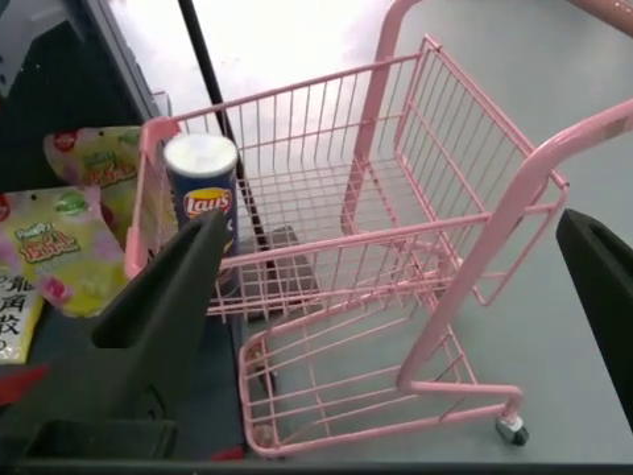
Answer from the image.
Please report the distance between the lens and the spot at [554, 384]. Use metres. 1.01
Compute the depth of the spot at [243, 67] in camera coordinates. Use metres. 2.19
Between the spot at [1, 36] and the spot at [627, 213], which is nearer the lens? spot at [1, 36]
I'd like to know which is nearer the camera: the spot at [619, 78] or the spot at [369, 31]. spot at [619, 78]
